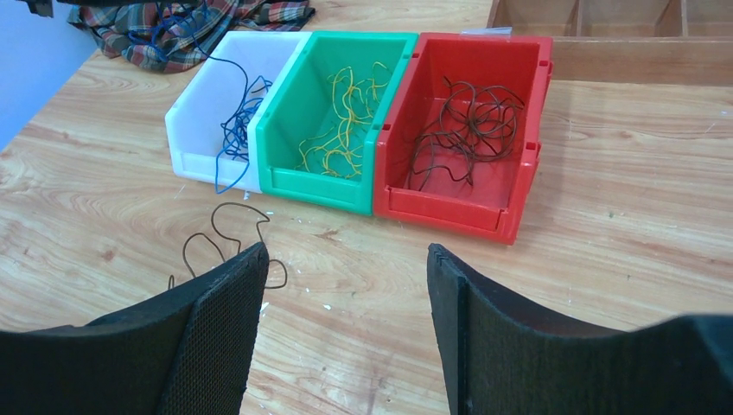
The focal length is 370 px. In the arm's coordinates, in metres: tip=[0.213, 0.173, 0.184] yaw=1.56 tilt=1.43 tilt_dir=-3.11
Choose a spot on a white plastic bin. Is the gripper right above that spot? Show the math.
White plastic bin: pixel (265, 51)
Spot straight below the gripper: (407, 345)
Gap right in the picture ≈ -0.143 m
Gap up in the picture ≈ 0.326 m
Picture right, in the arm's axes = (cos(yaw), sin(yaw)) = (cos(1.56), sin(1.56)) = (0.011, 1.000)
Picture up, in the arm's axes = (-sin(yaw), cos(yaw)) = (-1.000, 0.011)
Move = gap right × picture right + gap up × picture up = -0.143 × (0.011, 1.000) + 0.326 × (-1.000, 0.011) = (-0.328, -0.139) m
Goal = tip + move = (0.213, 0.173) + (-0.328, -0.139) = (-0.115, 0.034) m
Distance to move = √((-0.328)² + (-0.139)²) = 0.356 m
Lined up (within 0.02 m)? 0.356 ≥ 0.02, so no
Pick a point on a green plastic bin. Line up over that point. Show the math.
Green plastic bin: pixel (314, 159)
Spot straight below the gripper: (407, 345)
Gap right in the picture ≈ -0.091 m
Gap up in the picture ≈ 0.197 m
Picture right, in the arm's axes = (cos(yaw), sin(yaw)) = (cos(1.56), sin(1.56)) = (0.011, 1.000)
Picture up, in the arm's axes = (-sin(yaw), cos(yaw)) = (-1.000, 0.011)
Move = gap right × picture right + gap up × picture up = -0.091 × (0.011, 1.000) + 0.197 × (-1.000, 0.011) = (-0.198, -0.089) m
Goal = tip + move = (0.213, 0.173) + (-0.198, -0.089) = (0.015, 0.084) m
Distance to move = √((-0.198)² + (-0.089)²) = 0.217 m
Lined up before the move (within 0.02 m)? 0.217 ≥ 0.02, so no
